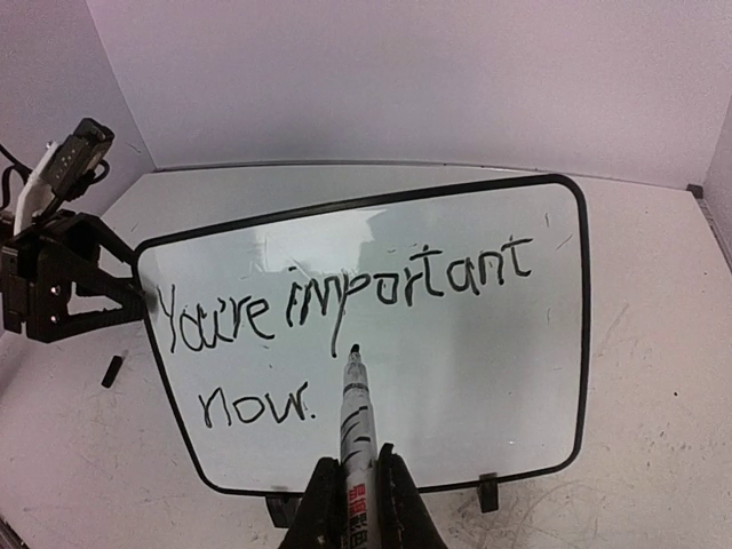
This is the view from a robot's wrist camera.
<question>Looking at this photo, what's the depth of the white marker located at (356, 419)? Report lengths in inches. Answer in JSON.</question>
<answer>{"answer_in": 4.2}</answer>
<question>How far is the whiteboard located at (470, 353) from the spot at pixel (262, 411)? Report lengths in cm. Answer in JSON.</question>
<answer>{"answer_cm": 14.5}</answer>
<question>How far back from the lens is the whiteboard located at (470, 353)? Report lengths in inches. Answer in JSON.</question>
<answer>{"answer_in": 9.2}</answer>
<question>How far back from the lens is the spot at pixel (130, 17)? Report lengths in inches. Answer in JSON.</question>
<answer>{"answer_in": 22.8}</answer>
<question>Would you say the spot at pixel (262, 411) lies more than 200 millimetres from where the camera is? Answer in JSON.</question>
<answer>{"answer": true}</answer>
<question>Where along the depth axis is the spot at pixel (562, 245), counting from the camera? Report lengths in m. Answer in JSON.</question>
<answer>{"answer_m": 0.212}</answer>
